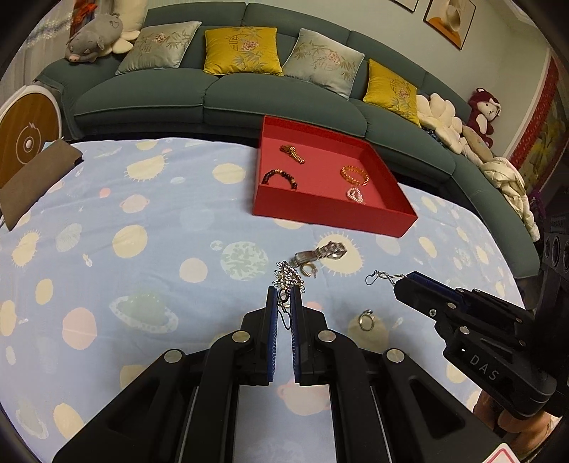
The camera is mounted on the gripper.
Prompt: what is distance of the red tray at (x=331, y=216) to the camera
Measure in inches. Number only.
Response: 11.0

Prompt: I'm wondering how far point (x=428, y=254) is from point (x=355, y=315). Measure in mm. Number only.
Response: 205

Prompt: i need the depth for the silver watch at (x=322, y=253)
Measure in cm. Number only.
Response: 25.4

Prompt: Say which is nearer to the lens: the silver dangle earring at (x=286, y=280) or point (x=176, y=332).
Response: silver dangle earring at (x=286, y=280)

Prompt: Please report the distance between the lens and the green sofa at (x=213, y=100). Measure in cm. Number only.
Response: 69.7

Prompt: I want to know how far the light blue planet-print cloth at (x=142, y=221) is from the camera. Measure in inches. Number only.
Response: 8.7

